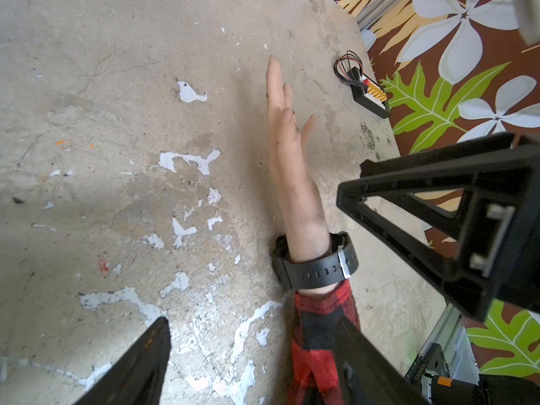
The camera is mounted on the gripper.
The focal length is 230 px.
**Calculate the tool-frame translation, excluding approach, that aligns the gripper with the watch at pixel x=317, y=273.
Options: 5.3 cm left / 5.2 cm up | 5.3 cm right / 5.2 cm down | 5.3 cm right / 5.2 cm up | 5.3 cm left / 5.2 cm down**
5.3 cm right / 5.2 cm down

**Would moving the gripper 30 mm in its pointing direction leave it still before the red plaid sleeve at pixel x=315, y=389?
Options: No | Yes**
Yes

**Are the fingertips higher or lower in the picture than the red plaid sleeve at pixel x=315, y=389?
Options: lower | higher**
higher

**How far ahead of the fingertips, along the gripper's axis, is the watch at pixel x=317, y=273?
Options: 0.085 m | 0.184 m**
0.085 m

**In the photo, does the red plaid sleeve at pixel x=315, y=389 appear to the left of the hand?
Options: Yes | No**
No

